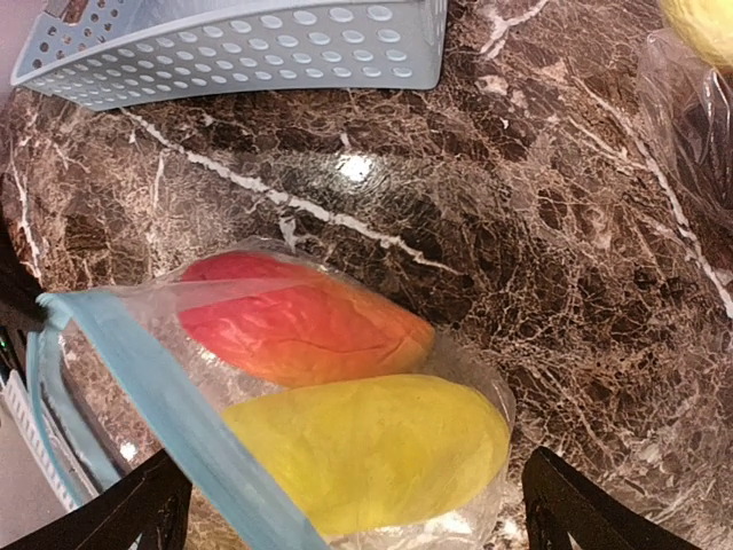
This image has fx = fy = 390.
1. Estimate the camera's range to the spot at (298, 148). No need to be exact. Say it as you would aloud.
two hundred one millimetres
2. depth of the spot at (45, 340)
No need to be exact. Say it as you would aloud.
one hundred nine millimetres
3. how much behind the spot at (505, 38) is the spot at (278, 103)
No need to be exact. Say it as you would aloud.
thirty-three millimetres
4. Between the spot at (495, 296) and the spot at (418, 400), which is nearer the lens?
the spot at (418, 400)
